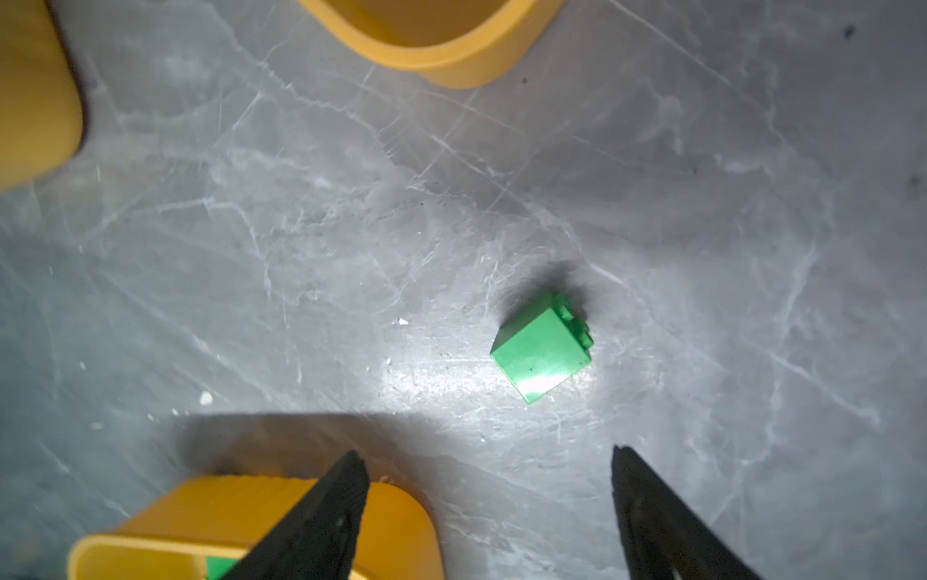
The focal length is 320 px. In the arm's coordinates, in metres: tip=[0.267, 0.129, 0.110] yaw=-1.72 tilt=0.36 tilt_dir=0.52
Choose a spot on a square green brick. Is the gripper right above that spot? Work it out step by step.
Square green brick: pixel (542, 345)
Going straight down, the gripper lands at: (511, 363)
Gap right in the picture ~ 0.015 m
Gap up in the picture ~ 0.010 m
Picture right, in the arm's axes = (cos(yaw), sin(yaw)) = (cos(-1.72), sin(-1.72)) = (-0.149, -0.989)
Picture up, in the arm's axes = (-sin(yaw), cos(yaw)) = (0.989, -0.149)
Move = gap right * picture right + gap up * picture up = 0.015 * (-0.149, -0.989) + 0.010 * (0.989, -0.149) = (0.008, -0.016) m
Goal = tip + move = (0.267, 0.129) + (0.008, -0.016) = (0.275, 0.113) m
Distance to move = sqrt(0.008**2 + (-0.016)**2) = 0.018 m
Lined up (within 0.02 m)? 0.018 < 0.02, so yes
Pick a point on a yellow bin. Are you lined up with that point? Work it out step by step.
Yellow bin: pixel (461, 41)
Going straight down, the gripper lands at: (511, 363)
Gap right in the picture ~ -0.012 m
Gap up in the picture ~ 0.118 m
Picture right, in the arm's axes = (cos(yaw), sin(yaw)) = (cos(-1.72), sin(-1.72)) = (-0.149, -0.989)
Picture up, in the arm's axes = (-sin(yaw), cos(yaw)) = (0.989, -0.149)
Move = gap right * picture right + gap up * picture up = -0.012 * (-0.149, -0.989) + 0.118 * (0.989, -0.149) = (0.118, -0.006) m
Goal = tip + move = (0.267, 0.129) + (0.118, -0.006) = (0.385, 0.123) m
Distance to move = sqrt(0.118**2 + (-0.006)**2) = 0.118 m
Lined up (within 0.02 m)? 0.118 >= 0.02, so no
